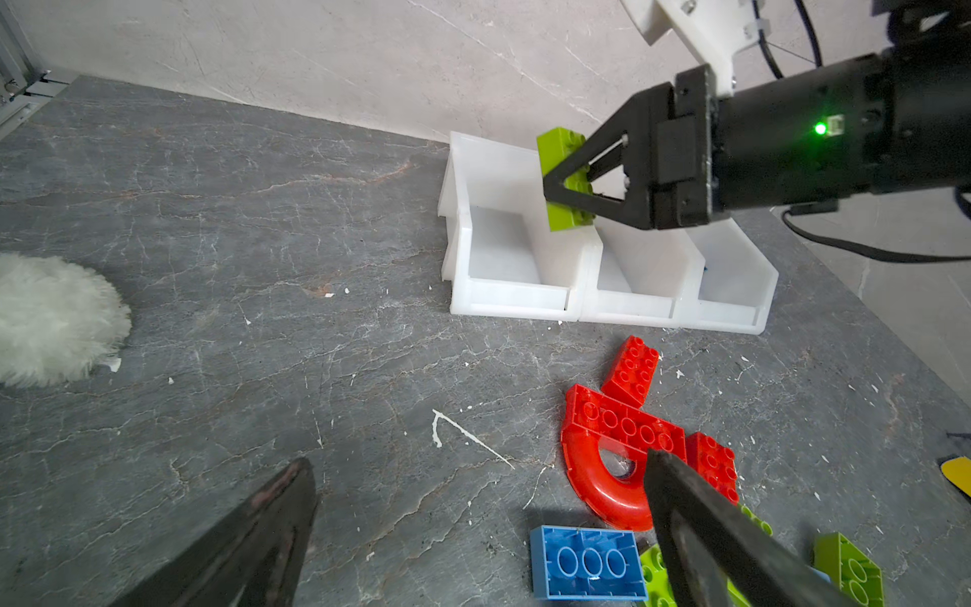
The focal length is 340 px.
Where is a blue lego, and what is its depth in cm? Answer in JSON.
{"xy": [584, 561], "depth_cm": 20.8}
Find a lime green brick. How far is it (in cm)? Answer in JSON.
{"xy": [558, 144], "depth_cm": 23.1}
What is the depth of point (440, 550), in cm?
20.1
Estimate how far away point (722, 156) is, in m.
0.167
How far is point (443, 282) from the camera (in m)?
0.328
